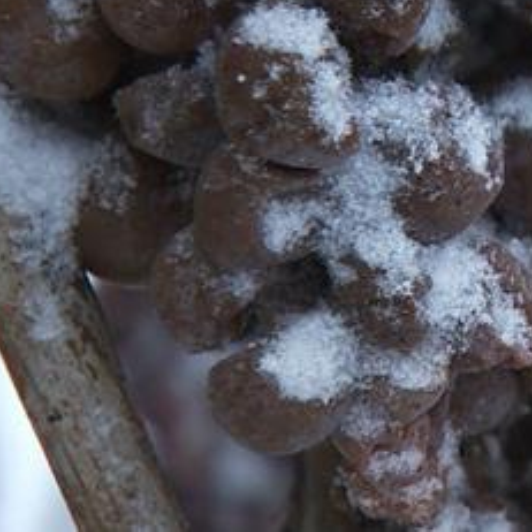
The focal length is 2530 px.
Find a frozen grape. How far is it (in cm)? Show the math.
Location: (286, 88)
Opposite edges: (254, 10), (316, 166)
Size in the image = sqrt((316 - 254)^2 + (166 - 10)^2) = 168 px
Real size ≈ 1.4 cm
Distance = focal length * real size / size in the image = 2530 * 1.4 / 168 = 21.1 cm
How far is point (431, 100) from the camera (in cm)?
21.7
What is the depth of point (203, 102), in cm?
21.7
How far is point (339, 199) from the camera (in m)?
0.216
